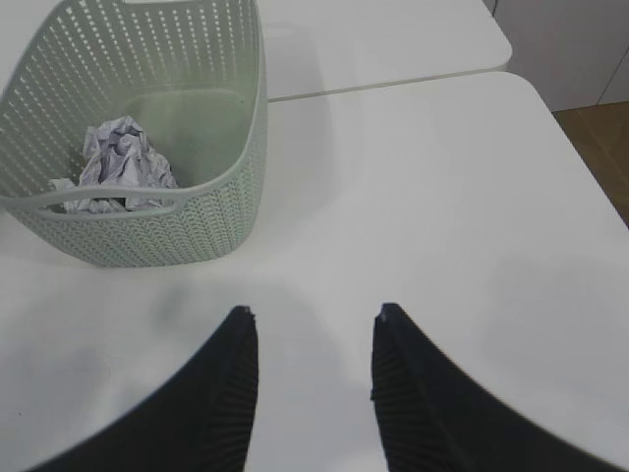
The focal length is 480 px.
The camera is separated from the point at (335, 445) by 25.6 cm.
Along the camera's viewing axis, the basket near (198, 226) is 27.3 cm out.
The straight-line distance between the point at (66, 170) and the point at (300, 324) is 20.1 cm.
Measured from the camera, the point at (465, 441) is 6.5 cm away.
